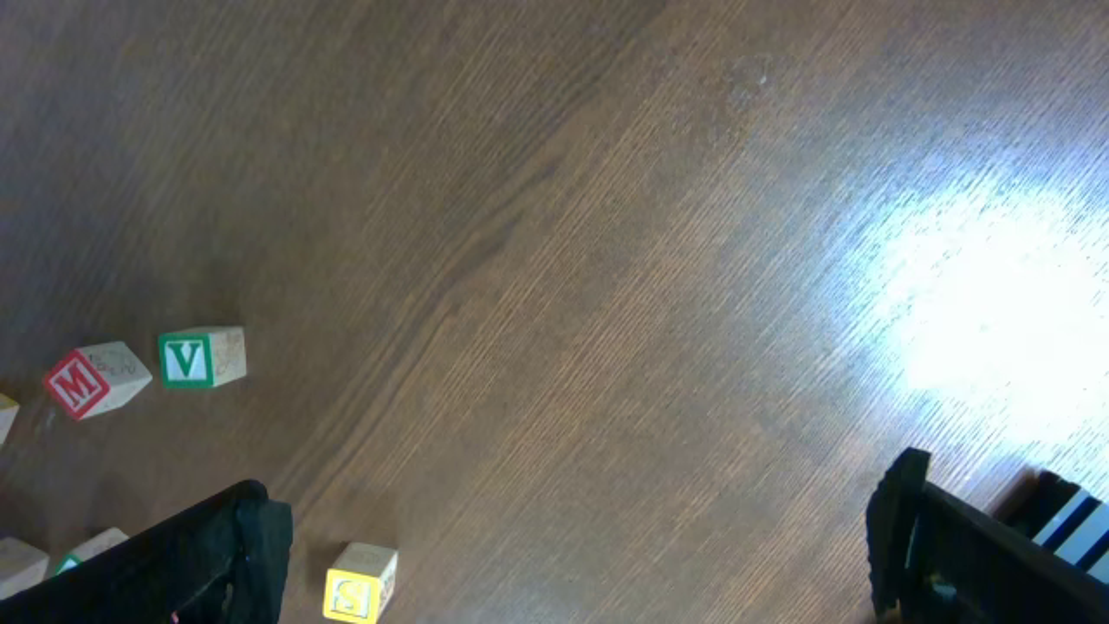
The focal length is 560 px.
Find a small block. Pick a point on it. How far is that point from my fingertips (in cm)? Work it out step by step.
Where the fingertips would meet: at (548, 517), depth: about 9.5 cm
Small block: at (364, 571), depth: about 31.5 cm
Ahead = object depth - fingertip depth = 31.5 - 9.5 = 22.0 cm
Right of the fingertips: about -10.4 cm
Down from the fingertips: about 11.2 cm
Straight-line distance = sqrt(ahead^2 + right^2 + down^2) = sqrt(22.0^2 + (-10.4)^2 + 11.2^2) = 26.8 cm
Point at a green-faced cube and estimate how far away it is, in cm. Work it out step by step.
Pixel: (201, 352)
Edges: (202, 328), (202, 387)
Span in the image = 387 - 328 = 59 px
True span: about 3.2 cm
Distance from the camera = focal length * true span / span in the image = 560 * 3.2 / 59 = 30.4 cm
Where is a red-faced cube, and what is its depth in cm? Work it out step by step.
Pixel: (101, 375)
Edges: (73, 350), (120, 406)
Span in the image = sqrt((120 - 73)^2 + (406 - 350)^2) = 73 px
True span: about 3.9 cm
Distance from the camera = focal length * true span / span in the image = 560 * 3.9 / 73 = 29.9 cm
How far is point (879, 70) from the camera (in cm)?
28.9
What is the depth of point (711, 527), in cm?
32.3
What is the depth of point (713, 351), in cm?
31.2
